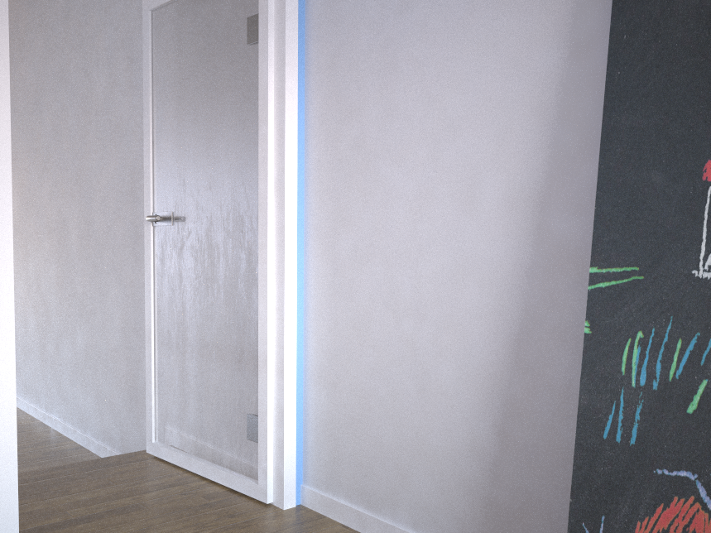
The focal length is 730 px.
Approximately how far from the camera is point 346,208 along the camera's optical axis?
2537 mm

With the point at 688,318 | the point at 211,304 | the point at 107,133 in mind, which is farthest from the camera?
the point at 107,133

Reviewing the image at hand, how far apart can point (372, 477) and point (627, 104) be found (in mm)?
1451

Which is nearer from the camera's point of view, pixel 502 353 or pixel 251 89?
pixel 502 353

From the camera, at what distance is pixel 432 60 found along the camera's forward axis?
2219 mm

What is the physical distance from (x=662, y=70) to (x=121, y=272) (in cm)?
317

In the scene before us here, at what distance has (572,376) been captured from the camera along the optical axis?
1853 mm

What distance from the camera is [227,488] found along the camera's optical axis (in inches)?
115

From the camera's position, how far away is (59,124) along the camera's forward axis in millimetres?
4752

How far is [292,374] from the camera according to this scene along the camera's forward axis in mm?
2703

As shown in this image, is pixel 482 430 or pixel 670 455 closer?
pixel 670 455

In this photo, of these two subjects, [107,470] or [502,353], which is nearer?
[502,353]

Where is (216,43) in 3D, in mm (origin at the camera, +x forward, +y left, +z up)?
(2938, 551, 882)

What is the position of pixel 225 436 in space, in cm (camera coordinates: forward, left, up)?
(294, 52, -69)

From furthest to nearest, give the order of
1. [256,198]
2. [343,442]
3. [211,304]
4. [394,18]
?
[211,304], [256,198], [343,442], [394,18]

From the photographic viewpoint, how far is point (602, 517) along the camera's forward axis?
1576 mm

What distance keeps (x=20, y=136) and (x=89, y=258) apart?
5.24 feet

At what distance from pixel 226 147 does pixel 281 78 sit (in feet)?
1.31

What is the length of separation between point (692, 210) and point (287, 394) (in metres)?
1.63

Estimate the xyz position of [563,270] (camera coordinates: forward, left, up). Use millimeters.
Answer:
(1872, -531, -10)

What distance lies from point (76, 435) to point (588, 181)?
3.86m

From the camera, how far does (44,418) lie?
16.7ft

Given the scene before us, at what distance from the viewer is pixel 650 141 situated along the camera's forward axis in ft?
5.17
